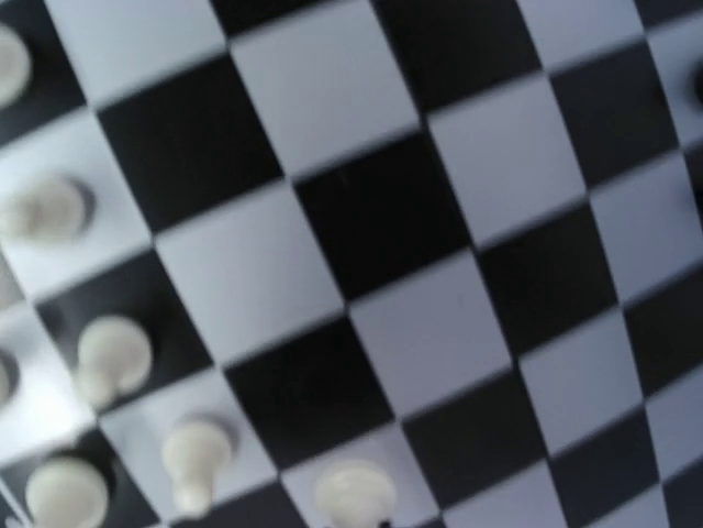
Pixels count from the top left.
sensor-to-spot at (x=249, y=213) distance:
118 millimeters.
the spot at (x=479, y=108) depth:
121 millimeters.
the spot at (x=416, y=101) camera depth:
119 millimeters.
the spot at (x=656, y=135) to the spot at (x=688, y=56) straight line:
24 millimeters.
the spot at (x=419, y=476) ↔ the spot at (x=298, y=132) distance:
88 millimeters.
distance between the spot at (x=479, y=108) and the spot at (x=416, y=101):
15 millimeters.
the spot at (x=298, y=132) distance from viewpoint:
116 millimeters.
